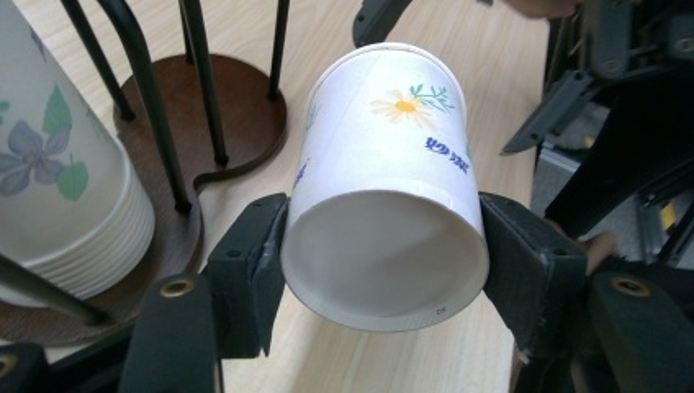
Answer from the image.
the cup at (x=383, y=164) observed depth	7.5 cm
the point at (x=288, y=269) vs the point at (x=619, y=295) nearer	the point at (x=619, y=295)
